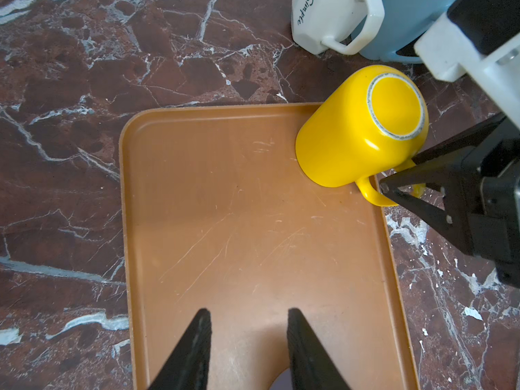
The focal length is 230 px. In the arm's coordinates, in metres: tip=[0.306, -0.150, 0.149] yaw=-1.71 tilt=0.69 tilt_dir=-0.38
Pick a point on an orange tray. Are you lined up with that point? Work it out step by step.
Orange tray: at (245, 242)
Going straight down, the gripper lands at: (219, 276)
Error right in the image ≈ 0.025 m
Error up in the image ≈ 0.031 m
Image right, in the arm's axes = (cos(yaw), sin(yaw)) = (cos(-1.71), sin(-1.71)) = (-0.139, -0.990)
Image up, in the arm's axes = (-sin(yaw), cos(yaw)) = (0.990, -0.139)
Move = error right * image right + error up * image up = 0.025 * (-0.139, -0.990) + 0.031 * (0.990, -0.139) = (0.027, -0.029) m
Target = tip + move = (0.306, -0.150) + (0.027, -0.029) = (0.333, -0.179) m
Length of the move = sqrt(0.027^2 + (-0.029)^2) = 0.040 m
Lined up (within 0.02 m)? 0.040 >= 0.02, so no
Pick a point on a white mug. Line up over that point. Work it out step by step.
White mug: at (329, 8)
Going straight down, the gripper lands at: (219, 276)
Error right in the image ≈ 0.095 m
Error up in the image ≈ 0.235 m
Image right, in the arm's axes = (cos(yaw), sin(yaw)) = (cos(-1.71), sin(-1.71)) = (-0.139, -0.990)
Image up, in the arm's axes = (-sin(yaw), cos(yaw)) = (0.990, -0.139)
Move = error right * image right + error up * image up = 0.095 * (-0.139, -0.990) + 0.235 * (0.990, -0.139) = (0.219, -0.127) m
Target = tip + move = (0.306, -0.150) + (0.219, -0.127) = (0.525, -0.277) m
Length of the move = sqrt(0.219^2 + (-0.127)^2) = 0.253 m
Lined up before the move (within 0.02 m)? 0.253 >= 0.02, so no
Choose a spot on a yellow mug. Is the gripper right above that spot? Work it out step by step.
Yellow mug: at (364, 134)
Going straight down, the gripper lands at: (219, 276)
Error right in the image ≈ 0.099 m
Error up in the image ≈ 0.104 m
Image right, in the arm's axes = (cos(yaw), sin(yaw)) = (cos(-1.71), sin(-1.71)) = (-0.139, -0.990)
Image up, in the arm's axes = (-sin(yaw), cos(yaw)) = (0.990, -0.139)
Move = error right * image right + error up * image up = 0.099 * (-0.139, -0.990) + 0.104 * (0.990, -0.139) = (0.089, -0.112) m
Target = tip + move = (0.306, -0.150) + (0.089, -0.112) = (0.395, -0.262) m
Length of the move = sqrt(0.089^2 + (-0.112)^2) = 0.143 m
Lined up (within 0.02 m)? 0.143 >= 0.02, so no
